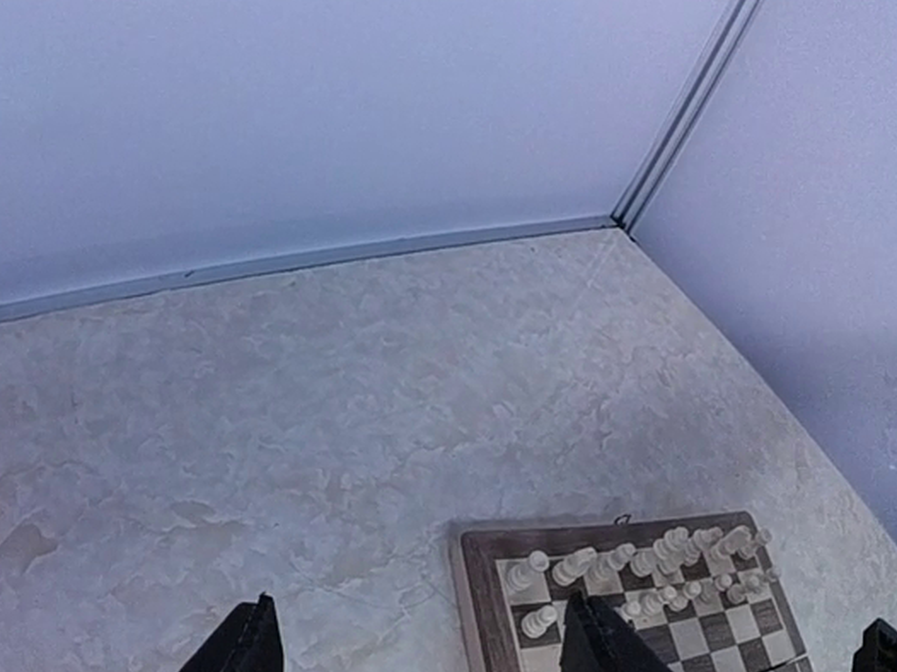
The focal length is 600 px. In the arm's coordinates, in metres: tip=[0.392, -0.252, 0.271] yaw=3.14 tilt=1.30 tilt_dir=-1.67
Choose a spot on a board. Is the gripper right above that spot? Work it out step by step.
Board: pixel (739, 654)
Where the gripper would land: below the image
Error right in the image: about 0.327 m
Error up in the image: about 0.065 m
Image right, in the arm's axes = (cos(yaw), sin(yaw)) = (cos(3.14), sin(3.14)) = (-1.000, 0.002)
Image up, in the arm's axes = (-sin(yaw), cos(yaw)) = (-0.002, -1.000)
Move = error right * image right + error up * image up = 0.327 * (-1.000, 0.002) + 0.065 * (-0.002, -1.000) = (-0.327, -0.064) m
Goal = tip + move = (0.392, -0.252) + (-0.327, -0.064) = (0.065, -0.316) m
Length of the move = sqrt((-0.327)^2 + (-0.064)^2) = 0.333 m
Lined up (within 0.02 m)? 0.333 >= 0.02, so no
